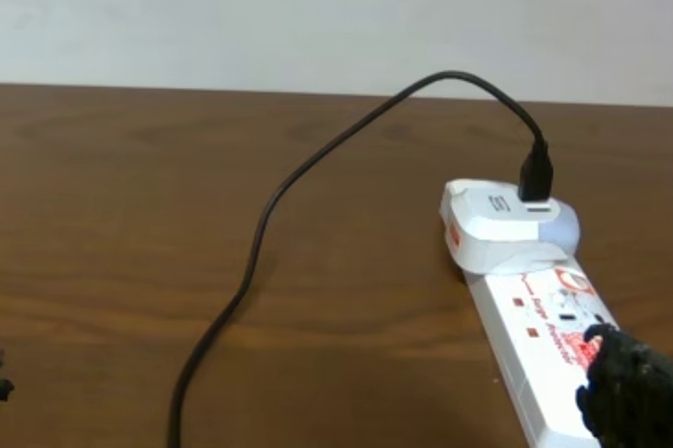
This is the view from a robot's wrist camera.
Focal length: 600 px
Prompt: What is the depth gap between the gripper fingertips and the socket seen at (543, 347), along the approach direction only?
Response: 15.9cm

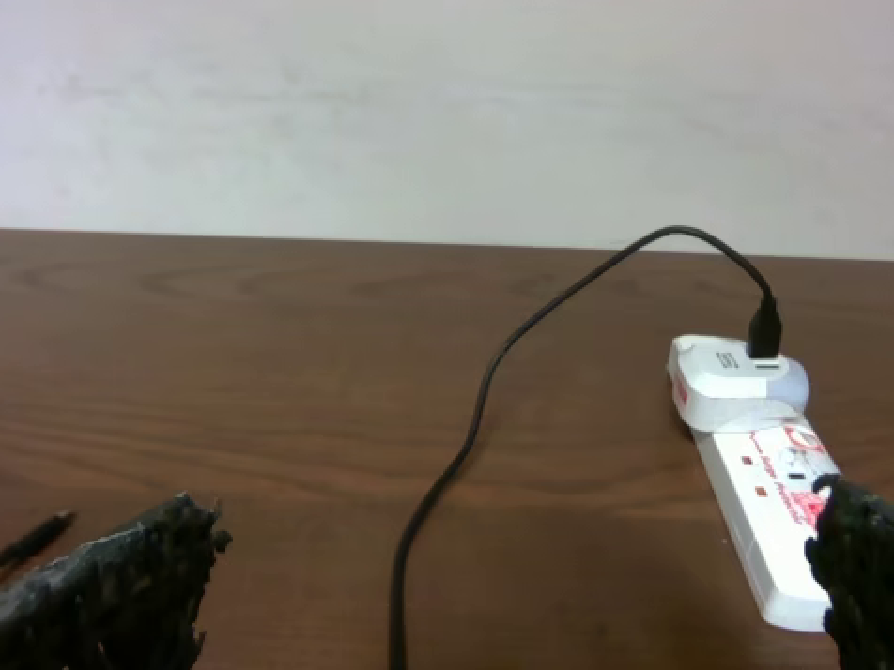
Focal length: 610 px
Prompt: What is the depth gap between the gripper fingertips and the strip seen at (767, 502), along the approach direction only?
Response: 16.1cm

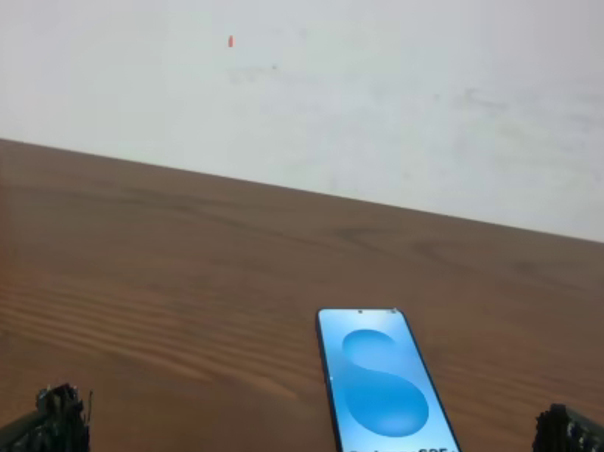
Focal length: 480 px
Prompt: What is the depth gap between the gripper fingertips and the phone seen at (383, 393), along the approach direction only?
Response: 18.1cm

